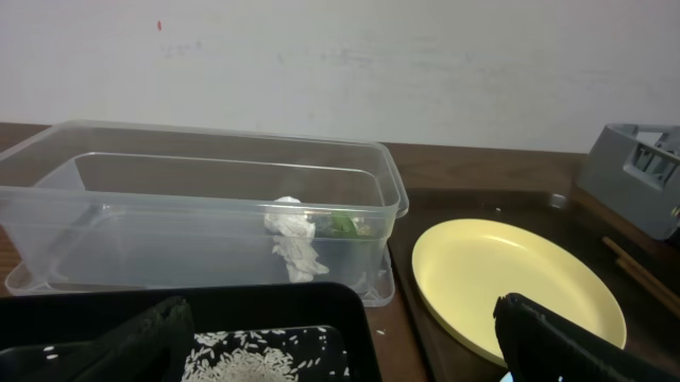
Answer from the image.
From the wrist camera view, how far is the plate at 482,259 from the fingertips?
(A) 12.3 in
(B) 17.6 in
A
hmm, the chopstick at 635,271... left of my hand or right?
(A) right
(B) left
A
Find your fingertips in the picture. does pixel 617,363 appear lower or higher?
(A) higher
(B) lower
B
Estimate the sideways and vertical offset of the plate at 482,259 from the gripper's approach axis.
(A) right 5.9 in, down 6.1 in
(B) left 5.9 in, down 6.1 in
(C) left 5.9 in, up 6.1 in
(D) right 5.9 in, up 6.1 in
A
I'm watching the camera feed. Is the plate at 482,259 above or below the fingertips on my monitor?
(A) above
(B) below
A
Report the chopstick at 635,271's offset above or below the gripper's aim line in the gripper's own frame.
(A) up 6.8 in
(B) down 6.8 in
B
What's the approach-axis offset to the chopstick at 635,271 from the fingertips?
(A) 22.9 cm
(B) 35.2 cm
A
